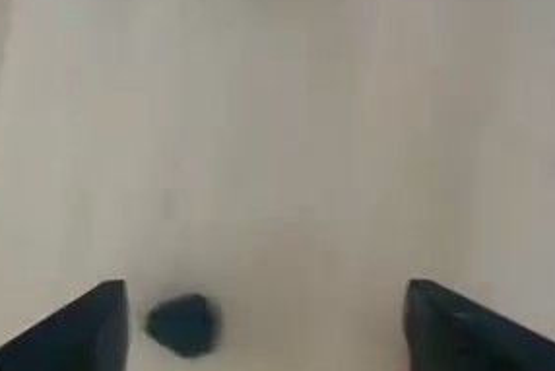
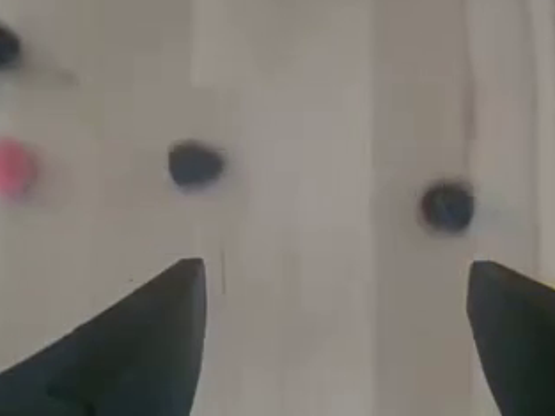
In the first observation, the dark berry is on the left.
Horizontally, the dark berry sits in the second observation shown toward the right.
